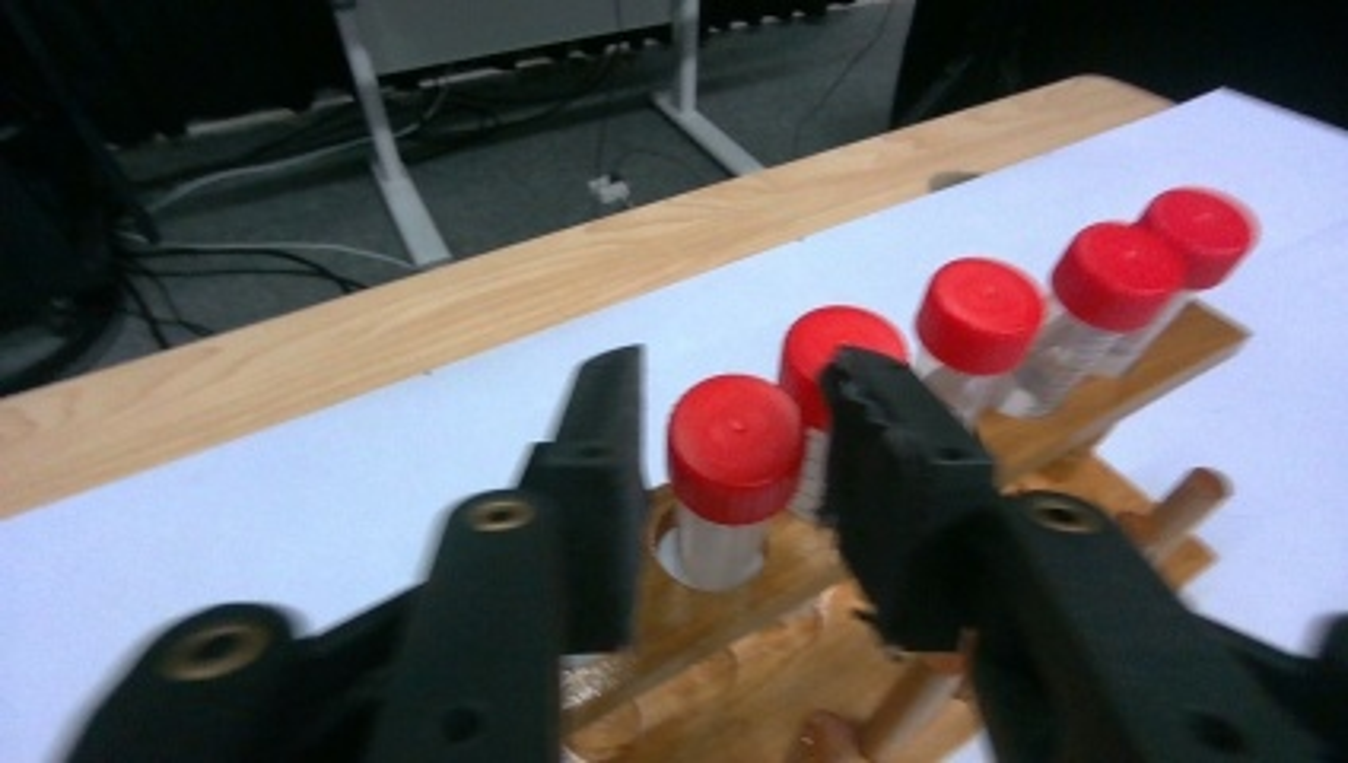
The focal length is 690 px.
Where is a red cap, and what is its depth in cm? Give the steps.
Pixel: (735, 437)
Edge pixels: (735, 376), (735, 522)
Size in pixels = 522 - 376 = 146 px
Real size ~ 1.9 cm
Depth = focal length * real size / size in pixels = 690 * 1.9 / 146 = 9.0 cm
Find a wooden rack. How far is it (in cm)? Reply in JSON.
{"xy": [751, 656], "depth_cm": 19.3}
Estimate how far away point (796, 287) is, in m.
0.337
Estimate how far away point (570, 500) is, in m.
0.075
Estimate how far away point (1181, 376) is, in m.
0.181
